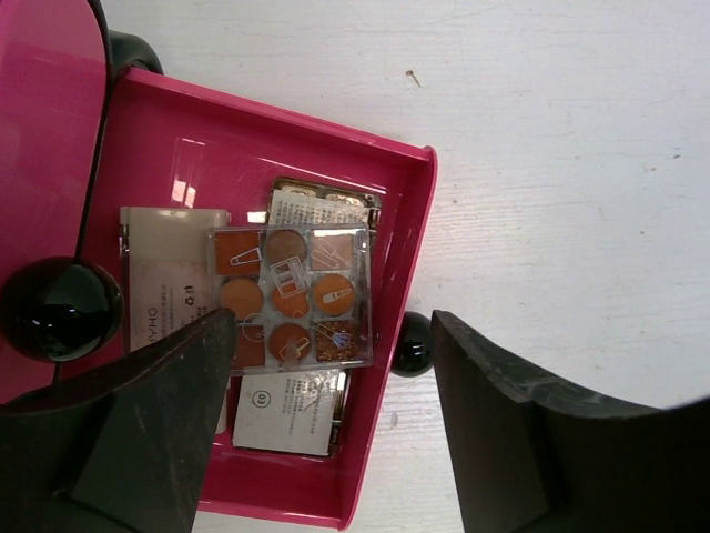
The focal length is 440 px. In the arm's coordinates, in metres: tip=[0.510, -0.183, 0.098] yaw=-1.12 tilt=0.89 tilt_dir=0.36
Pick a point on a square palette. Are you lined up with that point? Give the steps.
Square palette: at (291, 298)
Spot straight below the gripper: (323, 307)
Error right in the image ≈ -0.015 m
Error up in the image ≈ 0.004 m
Image right, in the arm's axes = (cos(yaw), sin(yaw)) = (cos(-1.12), sin(-1.12)) = (0.436, -0.900)
Image up, in the arm's axes = (-sin(yaw), cos(yaw)) = (0.900, 0.436)
Move = error right × image right + error up × image up = -0.015 × (0.436, -0.900) + 0.004 × (0.900, 0.436) = (-0.003, 0.015) m
Target = tip + move = (0.510, -0.183) + (-0.003, 0.015) = (0.507, -0.168) m
Length of the move = √((-0.003)² + 0.015²) = 0.015 m
Lined up (within 0.02 m)? 0.015 < 0.02, so yes
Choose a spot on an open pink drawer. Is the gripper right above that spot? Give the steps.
Open pink drawer: at (279, 146)
Spot straight below the gripper: (323, 307)
Error right in the image ≈ -0.021 m
Error up in the image ≈ 0.077 m
Image right, in the arm's axes = (cos(yaw), sin(yaw)) = (cos(-1.12), sin(-1.12)) = (0.436, -0.900)
Image up, in the arm's axes = (-sin(yaw), cos(yaw)) = (0.900, 0.436)
Move = error right × image right + error up × image up = -0.021 × (0.436, -0.900) + 0.077 × (0.900, 0.436) = (0.060, 0.052) m
Target = tip + move = (0.510, -0.183) + (0.060, 0.052) = (0.570, -0.131) m
Length of the move = √(0.060² + 0.052²) = 0.079 m
Lined up (within 0.02 m)? 0.079 ≥ 0.02, so no
